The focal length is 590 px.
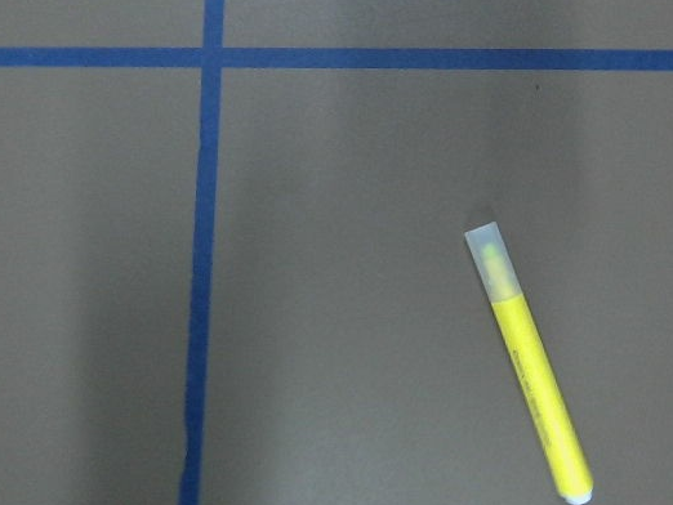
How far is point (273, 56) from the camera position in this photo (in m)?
0.294

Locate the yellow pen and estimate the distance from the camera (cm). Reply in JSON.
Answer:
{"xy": [531, 370], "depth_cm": 28.2}

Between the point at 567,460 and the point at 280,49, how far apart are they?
241 mm

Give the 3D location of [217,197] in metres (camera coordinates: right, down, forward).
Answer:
(-0.060, -0.027, 0.297)

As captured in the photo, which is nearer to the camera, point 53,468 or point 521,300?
point 521,300

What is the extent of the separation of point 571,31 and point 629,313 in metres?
0.140

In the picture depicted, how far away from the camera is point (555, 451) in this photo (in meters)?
0.283

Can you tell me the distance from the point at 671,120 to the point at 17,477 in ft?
1.210

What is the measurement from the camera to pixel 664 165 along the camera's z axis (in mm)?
286

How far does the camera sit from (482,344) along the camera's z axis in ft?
0.957

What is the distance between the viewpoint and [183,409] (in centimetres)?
30.0

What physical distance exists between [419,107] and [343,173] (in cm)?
4.9

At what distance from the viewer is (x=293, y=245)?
295 mm

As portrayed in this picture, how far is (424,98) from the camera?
11.44 inches

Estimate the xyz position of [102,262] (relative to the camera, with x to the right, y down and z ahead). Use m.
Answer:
(-0.118, 0.005, 0.300)

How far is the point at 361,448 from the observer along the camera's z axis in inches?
11.62

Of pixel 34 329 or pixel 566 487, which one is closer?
pixel 566 487
